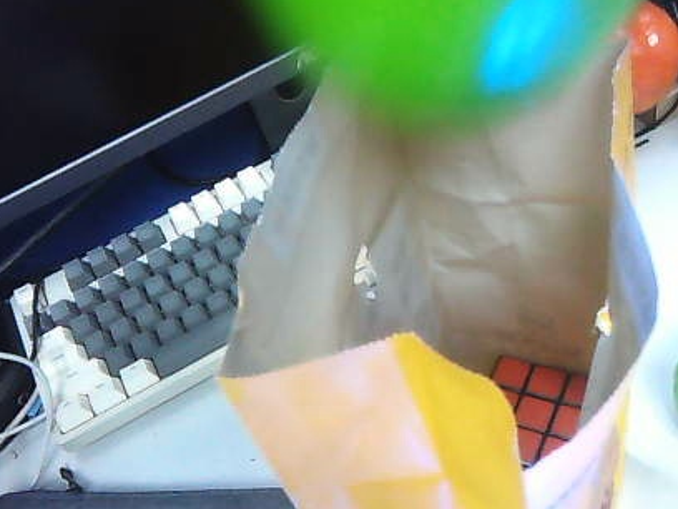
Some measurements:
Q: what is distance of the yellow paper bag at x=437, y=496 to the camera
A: ~20.9 centimetres
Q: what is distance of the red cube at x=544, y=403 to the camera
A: ~39.1 centimetres
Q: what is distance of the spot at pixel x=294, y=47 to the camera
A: ~44.1 centimetres
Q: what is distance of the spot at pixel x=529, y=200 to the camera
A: ~28.3 centimetres
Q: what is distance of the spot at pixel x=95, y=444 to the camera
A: ~52.9 centimetres
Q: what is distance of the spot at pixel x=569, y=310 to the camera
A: ~33.2 centimetres
